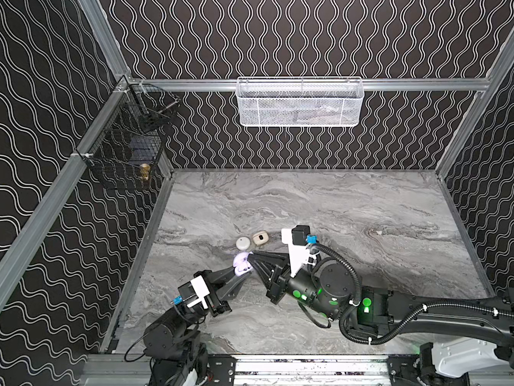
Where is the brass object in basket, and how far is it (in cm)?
(144, 167), 83.4 cm
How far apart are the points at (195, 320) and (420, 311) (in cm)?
44.0
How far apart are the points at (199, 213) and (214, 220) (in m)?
0.073
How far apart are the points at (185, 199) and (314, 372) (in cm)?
76.6
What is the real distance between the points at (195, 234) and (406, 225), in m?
0.771
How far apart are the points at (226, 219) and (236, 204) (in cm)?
7.7
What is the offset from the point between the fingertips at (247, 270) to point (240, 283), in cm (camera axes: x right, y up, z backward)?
-1.6, -2.9, -0.6
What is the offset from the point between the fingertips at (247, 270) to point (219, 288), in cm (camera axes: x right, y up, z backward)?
-5.3, -3.0, 2.8
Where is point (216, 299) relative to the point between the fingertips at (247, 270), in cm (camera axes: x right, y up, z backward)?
-5.9, -5.0, 3.3
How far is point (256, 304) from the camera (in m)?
0.879
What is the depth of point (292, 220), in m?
1.073
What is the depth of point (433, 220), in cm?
107.7
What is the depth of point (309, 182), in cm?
119.7
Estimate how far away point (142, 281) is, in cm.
92.3
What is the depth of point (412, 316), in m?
0.462
